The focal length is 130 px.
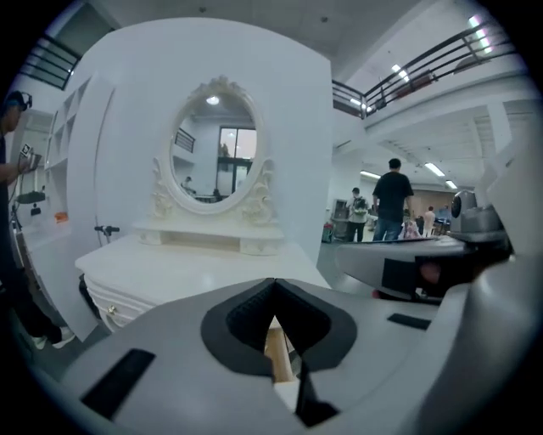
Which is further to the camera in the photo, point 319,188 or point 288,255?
point 319,188

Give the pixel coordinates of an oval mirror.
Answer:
(214, 149)

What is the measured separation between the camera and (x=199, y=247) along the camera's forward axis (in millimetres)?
527

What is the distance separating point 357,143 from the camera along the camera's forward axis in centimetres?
221.7

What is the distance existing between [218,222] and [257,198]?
0.738ft

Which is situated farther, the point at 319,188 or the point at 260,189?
the point at 319,188

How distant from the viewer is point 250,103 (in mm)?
491

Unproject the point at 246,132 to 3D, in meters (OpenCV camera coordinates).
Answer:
(-0.128, -0.407, 0.564)

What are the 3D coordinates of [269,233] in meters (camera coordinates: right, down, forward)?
(-0.013, 0.083, 0.539)

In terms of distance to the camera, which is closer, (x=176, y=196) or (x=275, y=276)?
(x=275, y=276)

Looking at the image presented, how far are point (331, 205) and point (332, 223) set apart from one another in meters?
0.473

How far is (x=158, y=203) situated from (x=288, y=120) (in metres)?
0.809

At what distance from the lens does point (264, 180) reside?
1.907 feet

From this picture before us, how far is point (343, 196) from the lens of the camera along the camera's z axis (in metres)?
3.181

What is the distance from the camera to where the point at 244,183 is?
569 mm

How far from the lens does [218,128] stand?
550mm

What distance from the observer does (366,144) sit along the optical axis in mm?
2122

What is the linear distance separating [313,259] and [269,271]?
1.398 feet
